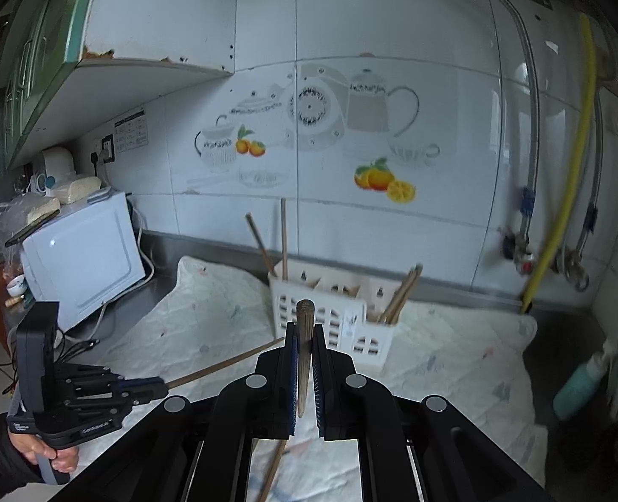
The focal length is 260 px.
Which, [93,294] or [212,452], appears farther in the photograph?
[93,294]

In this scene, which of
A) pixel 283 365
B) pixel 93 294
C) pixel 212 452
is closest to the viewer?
pixel 212 452

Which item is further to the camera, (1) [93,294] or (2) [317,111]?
(1) [93,294]

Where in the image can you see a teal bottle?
(578,384)

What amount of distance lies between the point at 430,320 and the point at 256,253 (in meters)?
0.354

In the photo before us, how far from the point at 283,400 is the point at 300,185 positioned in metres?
0.408

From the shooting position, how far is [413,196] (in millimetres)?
384

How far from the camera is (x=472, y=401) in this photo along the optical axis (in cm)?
29.9

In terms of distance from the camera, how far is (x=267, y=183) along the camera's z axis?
46.7 centimetres

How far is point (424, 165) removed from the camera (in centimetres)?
35.8

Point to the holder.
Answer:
[327, 321]

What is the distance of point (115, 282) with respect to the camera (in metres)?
0.524

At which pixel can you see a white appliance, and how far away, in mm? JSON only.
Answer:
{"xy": [81, 270], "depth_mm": 425}

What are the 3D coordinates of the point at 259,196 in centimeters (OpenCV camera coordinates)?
(-9.4, -10.4, 48.4)

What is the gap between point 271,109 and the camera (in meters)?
0.404

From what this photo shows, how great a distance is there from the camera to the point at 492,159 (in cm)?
31.0

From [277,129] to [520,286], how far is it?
51.6cm

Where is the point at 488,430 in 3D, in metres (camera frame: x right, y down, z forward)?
(0.266, 0.253, 0.244)

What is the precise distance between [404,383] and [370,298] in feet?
0.490

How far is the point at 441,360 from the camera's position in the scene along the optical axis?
0.387 metres
